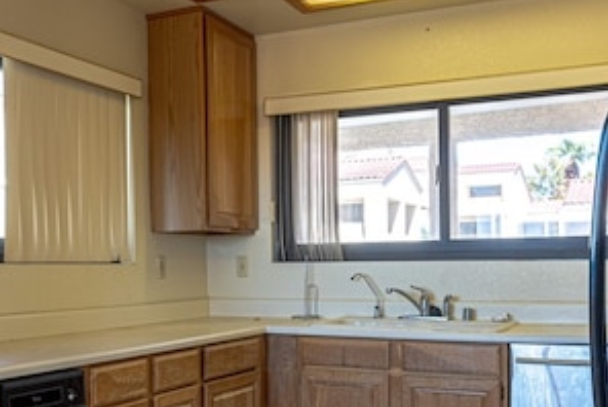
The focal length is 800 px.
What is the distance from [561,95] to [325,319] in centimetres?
145

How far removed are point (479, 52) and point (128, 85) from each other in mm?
1611

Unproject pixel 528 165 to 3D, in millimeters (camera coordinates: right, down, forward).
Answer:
(999, -162, 3756)

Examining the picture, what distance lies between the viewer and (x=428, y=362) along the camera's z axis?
3.24 meters

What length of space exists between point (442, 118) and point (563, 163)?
59 centimetres

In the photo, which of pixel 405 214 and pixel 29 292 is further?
pixel 405 214

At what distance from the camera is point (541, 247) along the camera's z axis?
12.1ft

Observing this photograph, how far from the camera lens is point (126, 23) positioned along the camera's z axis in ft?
11.9

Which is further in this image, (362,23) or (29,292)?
(362,23)

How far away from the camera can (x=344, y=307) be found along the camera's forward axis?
396 cm

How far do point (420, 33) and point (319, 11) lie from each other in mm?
502

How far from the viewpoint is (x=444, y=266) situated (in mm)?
3828

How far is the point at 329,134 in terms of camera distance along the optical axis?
405 cm

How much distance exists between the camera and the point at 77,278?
3210 millimetres

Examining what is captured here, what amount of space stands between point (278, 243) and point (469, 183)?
98cm

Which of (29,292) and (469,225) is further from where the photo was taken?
(469,225)

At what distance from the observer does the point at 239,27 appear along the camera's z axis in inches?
158

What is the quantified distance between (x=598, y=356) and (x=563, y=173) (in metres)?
2.28

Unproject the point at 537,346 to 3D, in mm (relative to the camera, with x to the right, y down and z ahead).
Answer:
(871, 543, 3090)

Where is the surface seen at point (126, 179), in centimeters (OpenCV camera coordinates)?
(-81, -11, 360)

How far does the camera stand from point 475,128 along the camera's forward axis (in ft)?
12.7
